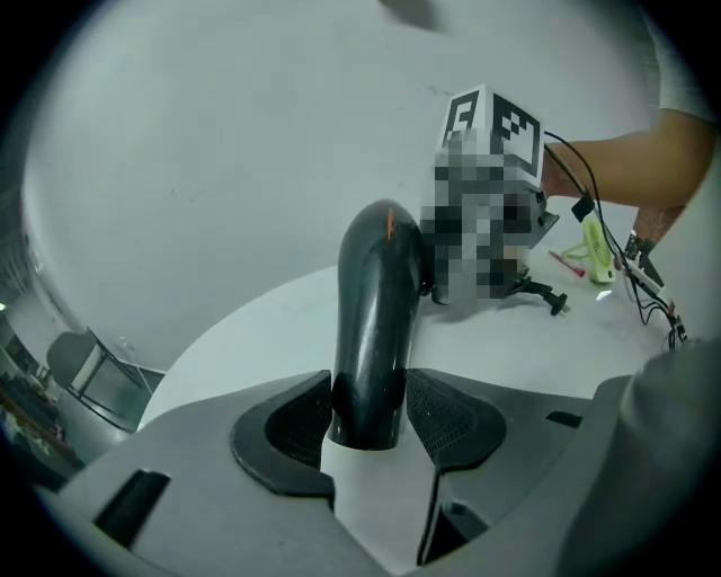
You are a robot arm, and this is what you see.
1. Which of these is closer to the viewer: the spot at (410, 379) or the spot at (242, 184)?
the spot at (410, 379)
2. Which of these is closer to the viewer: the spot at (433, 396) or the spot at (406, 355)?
the spot at (433, 396)
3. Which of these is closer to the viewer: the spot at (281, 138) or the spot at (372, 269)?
the spot at (372, 269)
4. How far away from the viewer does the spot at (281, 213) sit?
302 mm
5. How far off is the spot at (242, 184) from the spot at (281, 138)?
113 mm
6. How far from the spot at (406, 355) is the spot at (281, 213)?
334 mm
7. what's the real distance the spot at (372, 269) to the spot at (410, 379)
69 mm
